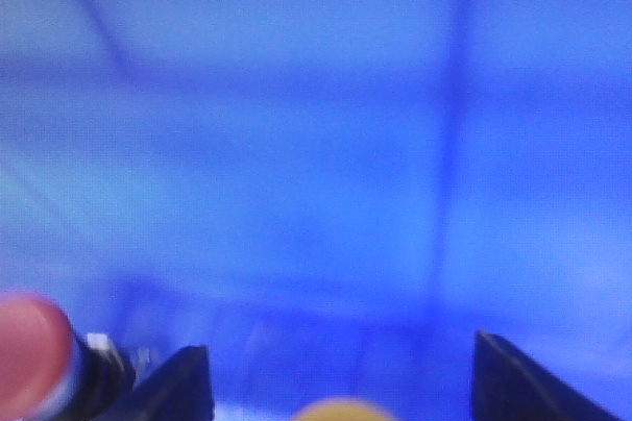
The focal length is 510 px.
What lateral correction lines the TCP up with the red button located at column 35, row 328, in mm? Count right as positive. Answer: -85
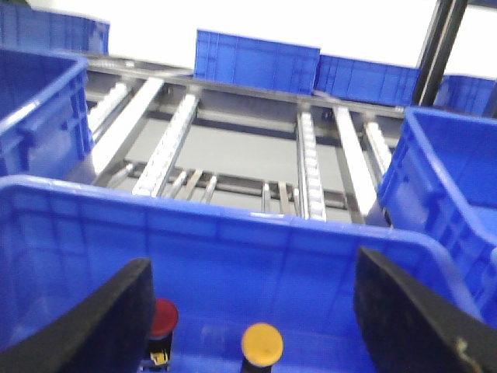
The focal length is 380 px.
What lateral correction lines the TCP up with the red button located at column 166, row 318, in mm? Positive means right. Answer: -75
